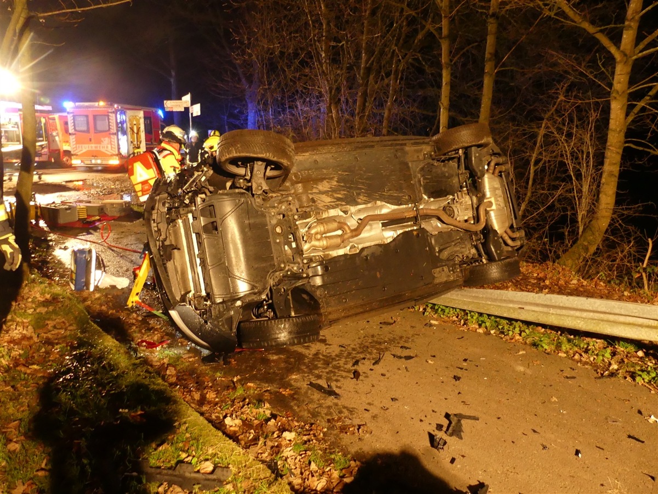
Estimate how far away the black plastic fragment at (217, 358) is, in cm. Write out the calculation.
Opposite edges: (201, 357), (230, 360)
Actual span ≈ 29.2 cm
Apparent span = √((230 - 201)² + (360 - 357)²) = 29 px
Focal length ≈ 470 px
Depth = focal length · actual span / apparent span = 470 · 29.2 / 29 = 473.2 cm
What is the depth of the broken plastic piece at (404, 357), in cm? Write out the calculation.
Opposite edges: (392, 356), (414, 357)
Actual span ≈ 22.2 cm
Apparent span = √((414 - 392)² + (357 - 356)²) = 22 px
Depth = focal length · actual span / apparent span = 470 · 22.2 / 22 = 474.3 cm
